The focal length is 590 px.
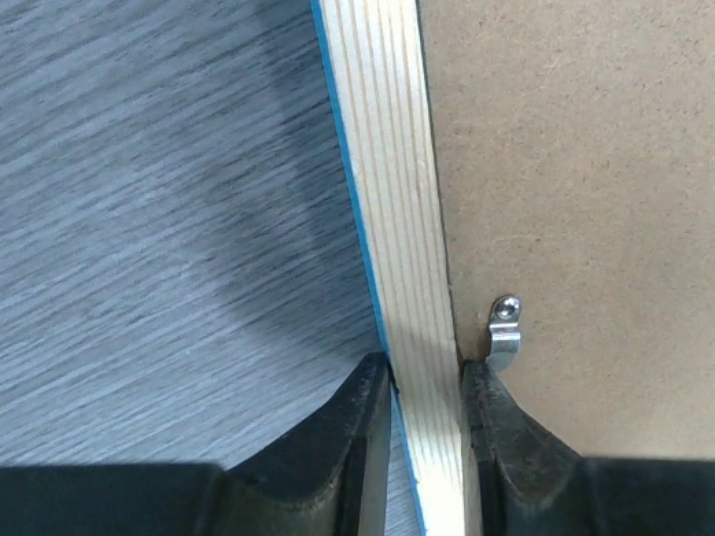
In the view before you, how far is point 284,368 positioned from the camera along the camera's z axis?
0.149 m

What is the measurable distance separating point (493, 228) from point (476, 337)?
0.031 meters

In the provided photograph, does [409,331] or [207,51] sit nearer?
[207,51]

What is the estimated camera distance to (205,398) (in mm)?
150

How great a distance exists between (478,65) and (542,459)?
77 millimetres

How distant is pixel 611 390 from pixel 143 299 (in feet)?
0.412

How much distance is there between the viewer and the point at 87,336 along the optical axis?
0.137 m

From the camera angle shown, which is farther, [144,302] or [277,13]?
[144,302]

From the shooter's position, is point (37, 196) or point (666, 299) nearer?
point (37, 196)

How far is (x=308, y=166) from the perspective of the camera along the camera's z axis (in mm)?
124

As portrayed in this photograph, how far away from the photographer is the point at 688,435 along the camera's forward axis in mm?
176

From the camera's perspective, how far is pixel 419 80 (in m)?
0.114

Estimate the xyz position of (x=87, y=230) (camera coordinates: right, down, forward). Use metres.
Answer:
(-0.053, -0.007, 0.125)

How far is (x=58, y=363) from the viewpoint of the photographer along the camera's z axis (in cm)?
13.9

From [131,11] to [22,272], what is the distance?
57 millimetres

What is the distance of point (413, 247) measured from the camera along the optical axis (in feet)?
0.429

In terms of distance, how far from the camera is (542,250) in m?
0.138

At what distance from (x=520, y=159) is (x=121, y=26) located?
8.0 centimetres

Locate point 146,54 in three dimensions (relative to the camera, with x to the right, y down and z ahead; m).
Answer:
(-0.036, -0.037, 0.110)

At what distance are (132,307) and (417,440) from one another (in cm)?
7.9

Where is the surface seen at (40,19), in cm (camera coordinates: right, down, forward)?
(-5.1, -4.1, 10.6)
